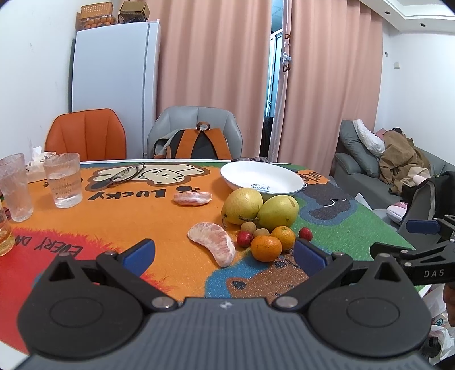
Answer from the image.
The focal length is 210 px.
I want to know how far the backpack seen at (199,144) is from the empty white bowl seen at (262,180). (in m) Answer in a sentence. The estimated distance from the empty white bowl seen at (262,180) to the backpack seen at (199,144) is 0.476 m.
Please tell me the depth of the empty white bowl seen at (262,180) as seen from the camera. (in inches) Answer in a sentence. Seen from the camera, the empty white bowl seen at (262,180) lies at a depth of 21.5 in.
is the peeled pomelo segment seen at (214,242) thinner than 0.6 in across No
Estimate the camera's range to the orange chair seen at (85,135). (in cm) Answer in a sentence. The camera is separated from the orange chair seen at (85,135) by 95.3 cm.
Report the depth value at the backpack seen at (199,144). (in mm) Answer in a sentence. The backpack seen at (199,144) has a depth from the camera of 933 mm.
